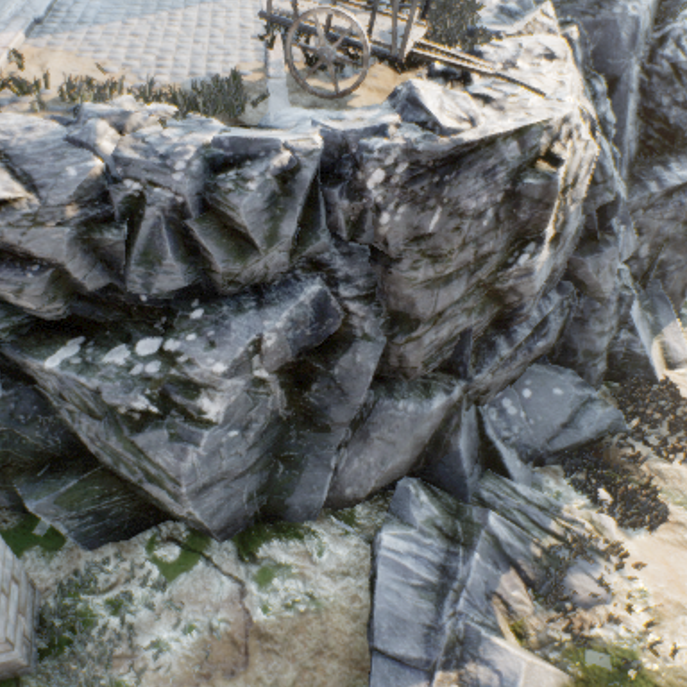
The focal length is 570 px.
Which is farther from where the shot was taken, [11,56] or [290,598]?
[290,598]

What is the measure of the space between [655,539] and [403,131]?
10.0 meters

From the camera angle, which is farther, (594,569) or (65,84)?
(594,569)

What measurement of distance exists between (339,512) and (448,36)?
8579 millimetres

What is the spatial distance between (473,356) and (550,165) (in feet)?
12.7

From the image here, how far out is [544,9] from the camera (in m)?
10.0

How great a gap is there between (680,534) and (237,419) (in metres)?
9.91

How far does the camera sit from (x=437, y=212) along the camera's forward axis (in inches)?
292

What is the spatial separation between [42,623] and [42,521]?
180 cm

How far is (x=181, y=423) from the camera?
7.86m

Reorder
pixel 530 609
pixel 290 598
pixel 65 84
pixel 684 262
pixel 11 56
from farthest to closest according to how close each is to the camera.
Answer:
1. pixel 684 262
2. pixel 530 609
3. pixel 290 598
4. pixel 11 56
5. pixel 65 84

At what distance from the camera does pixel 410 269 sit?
7.88 meters

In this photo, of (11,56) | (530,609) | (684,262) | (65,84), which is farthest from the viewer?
(684,262)

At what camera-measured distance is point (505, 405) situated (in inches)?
488

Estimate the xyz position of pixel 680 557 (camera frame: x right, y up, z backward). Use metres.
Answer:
(6.57, -4.16, -12.28)

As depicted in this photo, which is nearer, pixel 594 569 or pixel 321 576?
pixel 321 576

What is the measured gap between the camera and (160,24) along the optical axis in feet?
30.3

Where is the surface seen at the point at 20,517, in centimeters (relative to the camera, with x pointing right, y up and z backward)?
(-568, -302, -978)

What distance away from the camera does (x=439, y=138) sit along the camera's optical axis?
703 centimetres

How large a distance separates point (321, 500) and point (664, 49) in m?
12.1

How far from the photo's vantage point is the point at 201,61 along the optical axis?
836cm

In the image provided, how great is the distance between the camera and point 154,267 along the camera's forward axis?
702 centimetres

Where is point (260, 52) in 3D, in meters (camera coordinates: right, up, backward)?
(-1.36, 4.68, -8.78)
